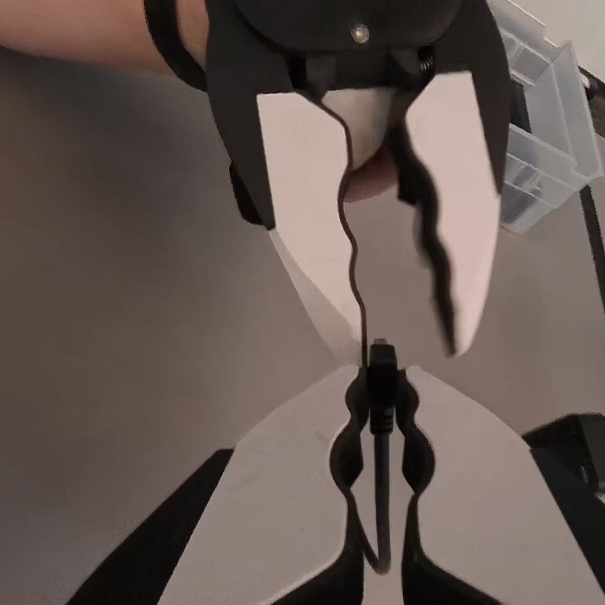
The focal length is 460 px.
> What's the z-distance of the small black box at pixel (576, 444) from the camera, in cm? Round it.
24 centimetres.
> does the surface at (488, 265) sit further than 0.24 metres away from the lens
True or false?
False.
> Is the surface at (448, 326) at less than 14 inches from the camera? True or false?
True.
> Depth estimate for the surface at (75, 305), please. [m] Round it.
0.31 metres.
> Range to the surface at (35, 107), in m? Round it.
0.38 metres.
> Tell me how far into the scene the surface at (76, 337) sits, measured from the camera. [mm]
296 millimetres.
